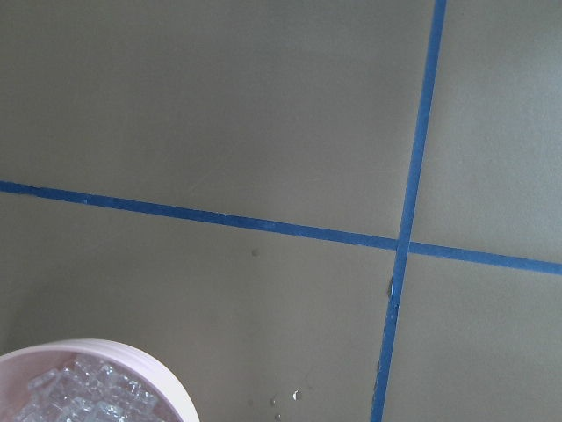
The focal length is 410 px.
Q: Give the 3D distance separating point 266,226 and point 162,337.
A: 13.7cm
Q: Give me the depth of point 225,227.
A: 36.6cm
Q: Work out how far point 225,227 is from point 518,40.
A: 30.9cm
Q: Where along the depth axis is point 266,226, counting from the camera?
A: 36.5cm
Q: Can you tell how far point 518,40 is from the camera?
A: 35.9cm
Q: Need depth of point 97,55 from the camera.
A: 36.6cm
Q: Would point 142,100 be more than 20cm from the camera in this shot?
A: yes
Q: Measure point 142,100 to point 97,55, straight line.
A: 5.8cm
